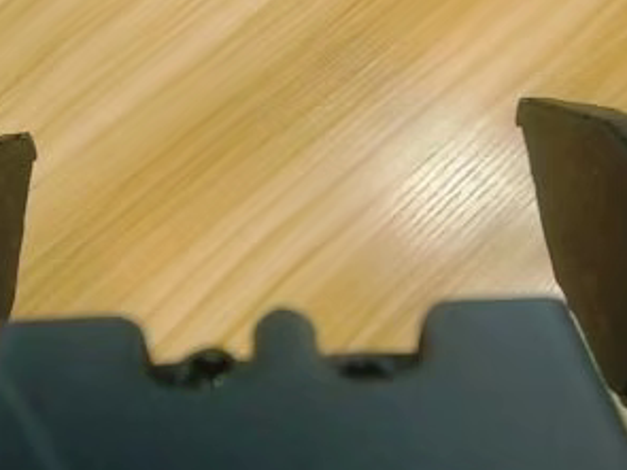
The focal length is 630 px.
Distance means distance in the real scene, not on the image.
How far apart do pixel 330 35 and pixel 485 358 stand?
0.296 meters

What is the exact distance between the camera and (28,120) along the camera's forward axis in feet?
1.000

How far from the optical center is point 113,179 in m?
0.306

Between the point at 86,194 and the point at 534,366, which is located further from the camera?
the point at 86,194

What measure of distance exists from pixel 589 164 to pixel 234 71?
0.246 meters

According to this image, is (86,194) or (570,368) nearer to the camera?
(570,368)

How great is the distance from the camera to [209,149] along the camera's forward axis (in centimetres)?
31.3

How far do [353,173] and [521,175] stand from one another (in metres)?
0.086

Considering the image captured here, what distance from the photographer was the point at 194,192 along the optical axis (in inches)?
12.18

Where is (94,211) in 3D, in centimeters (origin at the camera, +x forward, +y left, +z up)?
(30.3, 10.7, 1.1)

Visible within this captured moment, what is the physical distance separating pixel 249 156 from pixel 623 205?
0.238 meters

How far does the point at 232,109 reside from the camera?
1.042 ft

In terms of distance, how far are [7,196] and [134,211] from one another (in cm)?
19.9

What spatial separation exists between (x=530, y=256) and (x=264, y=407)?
0.293m

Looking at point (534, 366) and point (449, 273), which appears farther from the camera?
point (449, 273)

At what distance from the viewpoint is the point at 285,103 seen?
12.63 inches

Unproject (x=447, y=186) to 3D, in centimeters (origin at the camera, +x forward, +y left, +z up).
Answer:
(32.4, -6.8, 2.5)

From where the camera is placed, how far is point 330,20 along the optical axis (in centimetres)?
33.0

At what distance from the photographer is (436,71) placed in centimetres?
33.2

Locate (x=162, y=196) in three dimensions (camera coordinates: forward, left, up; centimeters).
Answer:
(30.7, 7.5, 1.9)

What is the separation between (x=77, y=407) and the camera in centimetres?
5.2
